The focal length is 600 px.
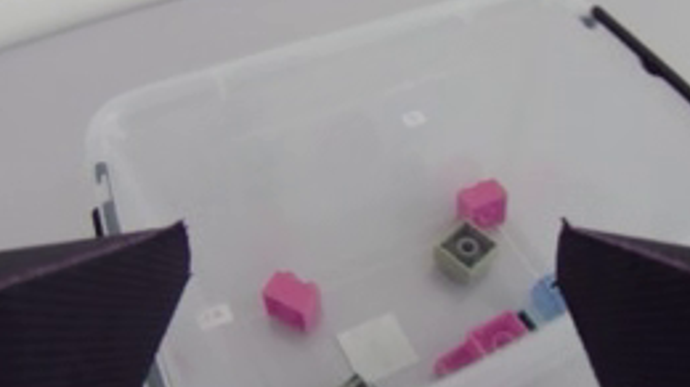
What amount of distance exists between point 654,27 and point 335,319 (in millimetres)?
479

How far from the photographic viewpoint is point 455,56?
1.111ft

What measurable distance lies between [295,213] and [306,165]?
39 millimetres

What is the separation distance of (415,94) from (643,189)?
0.479 ft

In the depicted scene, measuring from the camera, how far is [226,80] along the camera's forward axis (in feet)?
0.94

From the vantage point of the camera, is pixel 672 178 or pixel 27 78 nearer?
pixel 672 178

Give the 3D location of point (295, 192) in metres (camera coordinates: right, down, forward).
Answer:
(-0.029, 0.000, 0.355)

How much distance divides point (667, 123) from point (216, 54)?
1.370ft

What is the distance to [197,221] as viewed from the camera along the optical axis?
0.34 meters

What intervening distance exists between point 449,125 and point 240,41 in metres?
0.28

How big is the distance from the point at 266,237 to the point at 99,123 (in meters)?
0.14

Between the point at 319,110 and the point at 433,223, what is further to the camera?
the point at 433,223

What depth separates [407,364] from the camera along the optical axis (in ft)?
1.23

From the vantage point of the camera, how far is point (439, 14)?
12.45 inches

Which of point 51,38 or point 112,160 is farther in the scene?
point 51,38

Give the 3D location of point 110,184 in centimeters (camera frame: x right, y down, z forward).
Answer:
(-10.4, -0.1, 25.4)

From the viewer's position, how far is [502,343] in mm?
340

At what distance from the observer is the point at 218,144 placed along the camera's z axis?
0.31 metres

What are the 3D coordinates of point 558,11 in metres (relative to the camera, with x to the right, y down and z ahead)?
(0.128, -0.106, 0.331)

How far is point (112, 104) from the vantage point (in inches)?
10.64

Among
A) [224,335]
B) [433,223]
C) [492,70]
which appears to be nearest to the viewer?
[492,70]

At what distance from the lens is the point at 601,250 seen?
0.09 metres

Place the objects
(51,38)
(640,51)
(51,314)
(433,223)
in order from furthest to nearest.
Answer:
(51,38) > (433,223) > (640,51) > (51,314)
